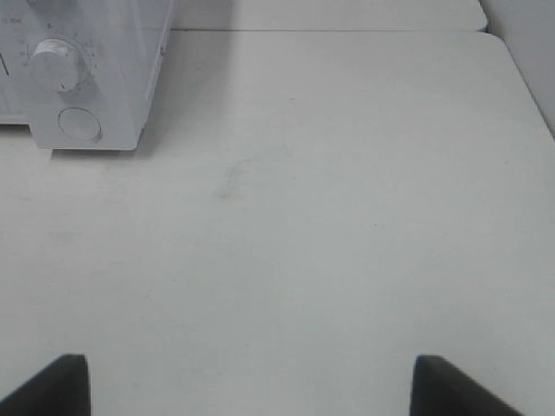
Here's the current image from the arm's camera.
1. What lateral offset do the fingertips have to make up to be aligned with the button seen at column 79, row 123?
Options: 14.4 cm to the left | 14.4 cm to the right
14.4 cm to the left
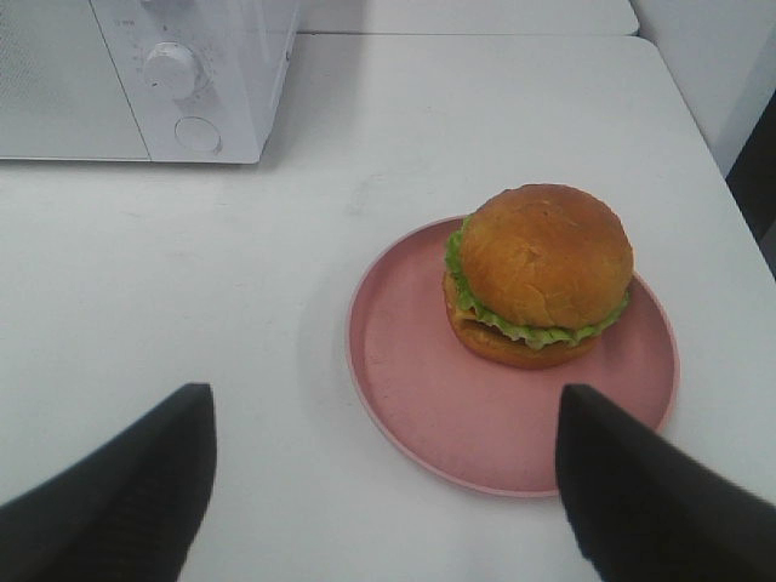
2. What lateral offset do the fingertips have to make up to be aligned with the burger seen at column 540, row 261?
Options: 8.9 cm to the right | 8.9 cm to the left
8.9 cm to the right
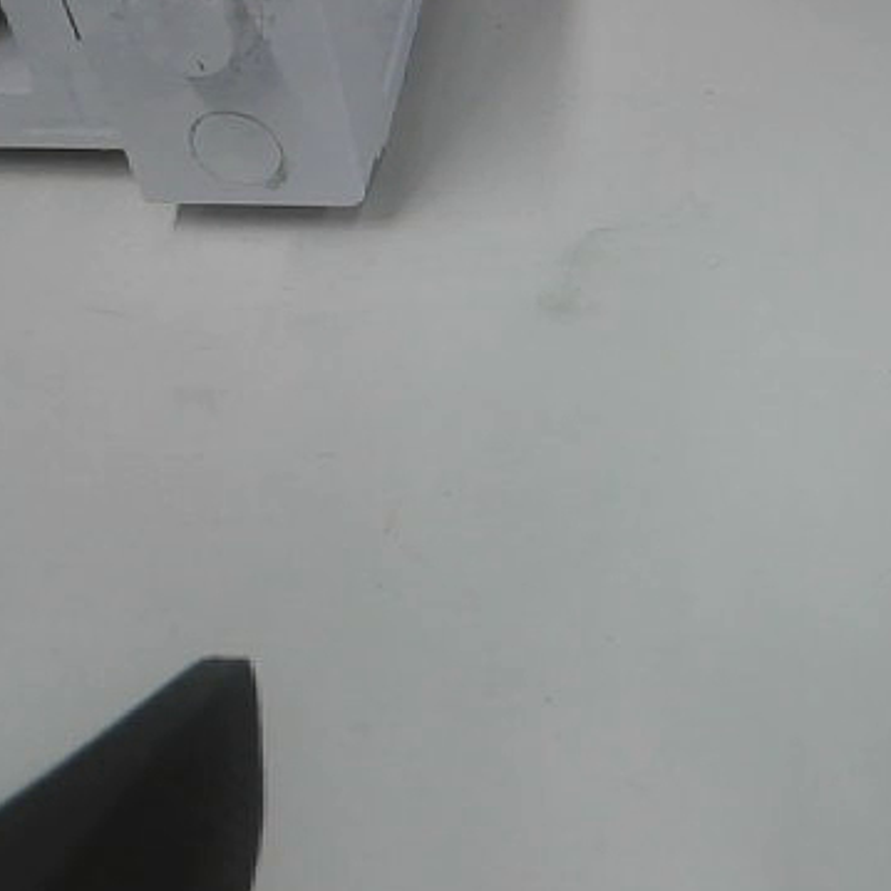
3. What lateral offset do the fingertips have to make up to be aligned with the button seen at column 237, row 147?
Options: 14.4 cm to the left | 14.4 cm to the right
14.4 cm to the left
